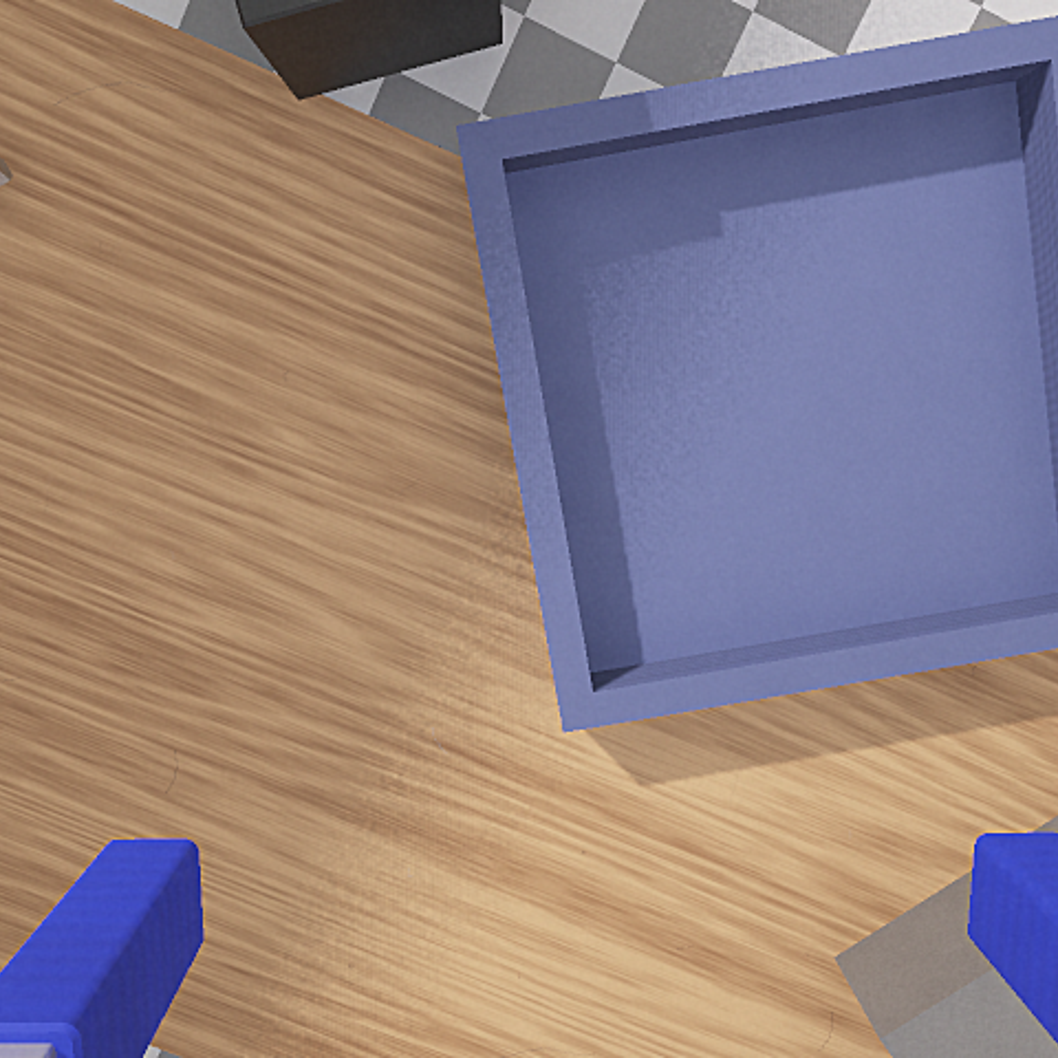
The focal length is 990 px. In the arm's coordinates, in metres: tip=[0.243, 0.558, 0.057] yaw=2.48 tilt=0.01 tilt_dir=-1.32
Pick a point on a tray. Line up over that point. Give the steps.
Tray: at (812, 371)
Spot straight below the gripper: (554, 664)
Gap right in the image ≈ 0.055 m
Gap up in the image ≈ 0.059 m
Image right, in the arm's axes = (cos(yaw), sin(yaw)) = (cos(2.48), sin(2.48)) = (-0.789, 0.614)
Image up, in the arm's axes = (-sin(yaw), cos(yaw)) = (-0.614, -0.789)
Move = gap right · image right + gap up · image up = 0.055 · (-0.789, 0.614) + 0.059 · (-0.614, -0.789) = (-0.080, -0.013) m
New position = tip + move = (0.243, 0.558) + (-0.080, -0.013) = (0.163, 0.545) m
Length of the move = √((-0.080)² + (-0.013)²) = 0.081 m
Lined up before the move (within 0.02 m)? 0.081 ≥ 0.02, so no
